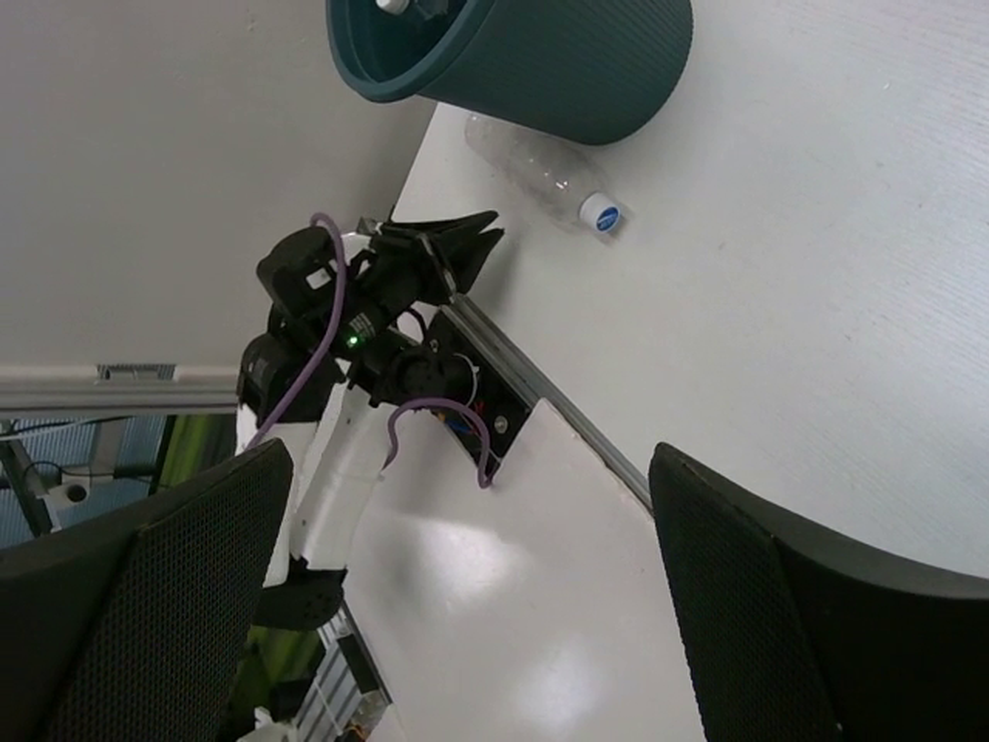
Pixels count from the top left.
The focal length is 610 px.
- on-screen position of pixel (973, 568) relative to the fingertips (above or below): below
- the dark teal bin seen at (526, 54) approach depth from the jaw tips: 36 cm
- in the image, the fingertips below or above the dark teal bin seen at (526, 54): below
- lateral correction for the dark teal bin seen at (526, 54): right
